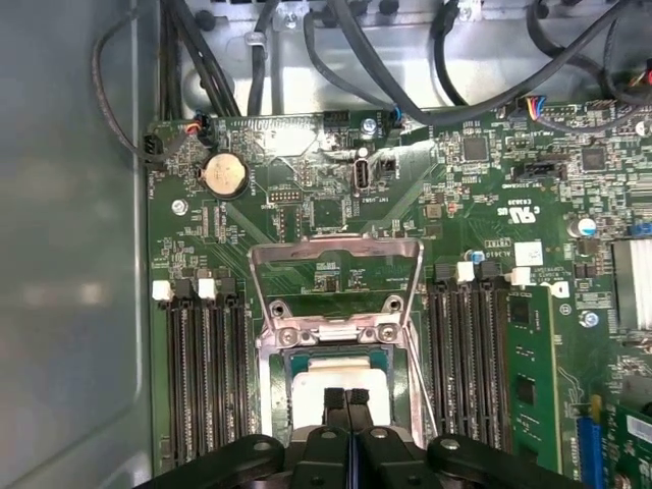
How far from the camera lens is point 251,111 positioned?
0.214 meters

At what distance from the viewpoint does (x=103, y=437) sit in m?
0.156

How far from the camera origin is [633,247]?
0.186 metres

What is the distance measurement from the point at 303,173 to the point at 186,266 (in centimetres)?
7.2

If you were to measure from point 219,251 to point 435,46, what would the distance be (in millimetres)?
154

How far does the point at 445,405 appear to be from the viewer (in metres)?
0.189

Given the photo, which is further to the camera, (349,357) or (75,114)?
(349,357)

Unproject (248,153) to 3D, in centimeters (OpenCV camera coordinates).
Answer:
(-3.7, -4.7, 19.9)

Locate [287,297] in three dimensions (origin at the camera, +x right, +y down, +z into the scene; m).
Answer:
(-0.017, 0.023, 0.194)

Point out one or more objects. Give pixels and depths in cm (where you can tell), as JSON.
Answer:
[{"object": "cpu cover", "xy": [336, 246]}, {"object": "green memory module", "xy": [530, 382], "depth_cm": 17.0}, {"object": "grey case wall", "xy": [71, 256], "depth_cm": 14.2}, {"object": "thin wire locking lever", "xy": [423, 389]}]

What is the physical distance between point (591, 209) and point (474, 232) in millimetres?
59

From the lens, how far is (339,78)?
8.27 inches

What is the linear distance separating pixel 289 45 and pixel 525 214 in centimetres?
15.1

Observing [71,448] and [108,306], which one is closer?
[71,448]

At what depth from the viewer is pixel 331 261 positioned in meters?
0.195

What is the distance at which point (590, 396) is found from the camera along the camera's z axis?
189mm

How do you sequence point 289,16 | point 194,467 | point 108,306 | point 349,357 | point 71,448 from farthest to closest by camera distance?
1. point 289,16
2. point 349,357
3. point 108,306
4. point 71,448
5. point 194,467

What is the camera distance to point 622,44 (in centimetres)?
20.6
